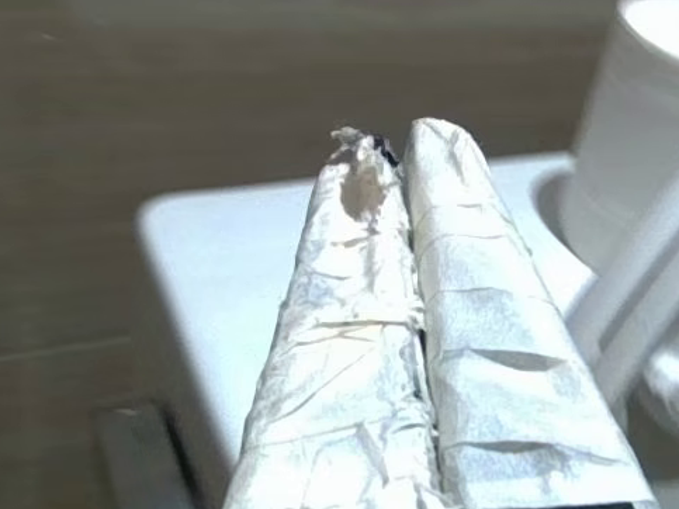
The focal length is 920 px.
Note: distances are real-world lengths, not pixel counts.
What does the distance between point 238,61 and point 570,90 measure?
0.232 meters

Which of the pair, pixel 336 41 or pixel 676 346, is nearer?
pixel 676 346

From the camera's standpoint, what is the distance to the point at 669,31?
1.088ft

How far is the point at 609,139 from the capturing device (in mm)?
349

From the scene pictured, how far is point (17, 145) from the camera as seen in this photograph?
0.447 metres

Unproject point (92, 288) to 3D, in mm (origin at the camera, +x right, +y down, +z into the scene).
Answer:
(-144, 19, 528)

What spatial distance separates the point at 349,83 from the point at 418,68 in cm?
4.5

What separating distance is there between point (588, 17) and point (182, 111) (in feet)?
0.848

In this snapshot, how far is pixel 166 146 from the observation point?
48.8 cm

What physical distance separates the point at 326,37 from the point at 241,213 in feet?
0.510

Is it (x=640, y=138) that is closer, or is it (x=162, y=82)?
(x=640, y=138)

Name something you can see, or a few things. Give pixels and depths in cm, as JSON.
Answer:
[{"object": "paper roll", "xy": [676, 99], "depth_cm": 32.4}]

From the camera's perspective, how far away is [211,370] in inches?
11.71

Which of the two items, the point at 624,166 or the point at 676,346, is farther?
the point at 624,166

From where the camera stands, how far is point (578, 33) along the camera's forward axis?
0.562 meters

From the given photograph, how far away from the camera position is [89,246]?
50.7 centimetres

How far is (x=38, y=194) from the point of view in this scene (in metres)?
0.472

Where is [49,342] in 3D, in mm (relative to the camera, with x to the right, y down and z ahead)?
(-173, 52, 540)
